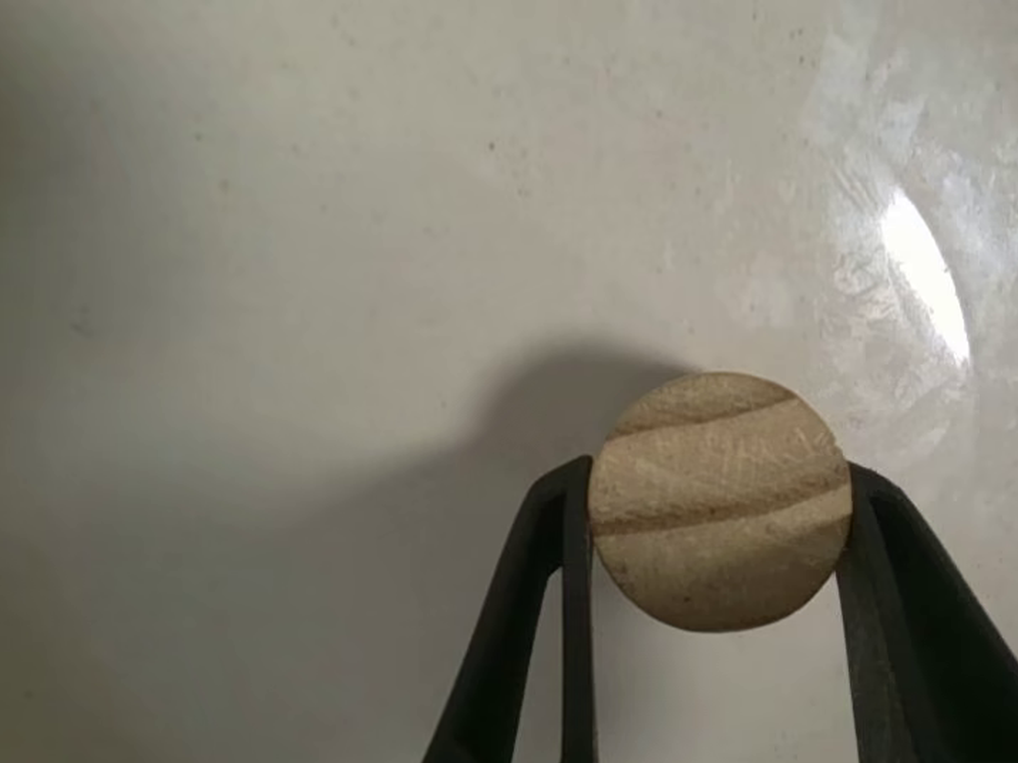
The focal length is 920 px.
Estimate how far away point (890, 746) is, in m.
0.085
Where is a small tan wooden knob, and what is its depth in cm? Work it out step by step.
Location: (723, 481)
Edges: (588, 502), (850, 502)
Apparent span = 850 - 588 = 262 px
True span ≈ 3.1 cm
Distance = focal length × true span / apparent span = 920 × 3.1 / 262 = 10.9 cm
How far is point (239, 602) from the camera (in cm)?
14.2
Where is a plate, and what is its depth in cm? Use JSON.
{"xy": [217, 275], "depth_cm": 12.6}
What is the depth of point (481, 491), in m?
0.141
